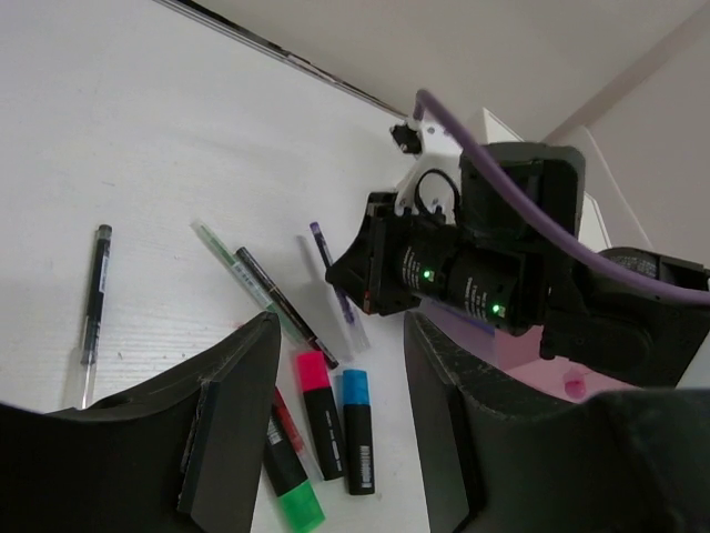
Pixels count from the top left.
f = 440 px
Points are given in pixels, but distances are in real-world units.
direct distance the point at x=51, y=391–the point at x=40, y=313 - 53 millimeters
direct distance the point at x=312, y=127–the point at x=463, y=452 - 541 millimeters
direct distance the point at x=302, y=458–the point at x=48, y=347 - 197 millimeters
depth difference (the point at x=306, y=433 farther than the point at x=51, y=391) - 94 millimeters
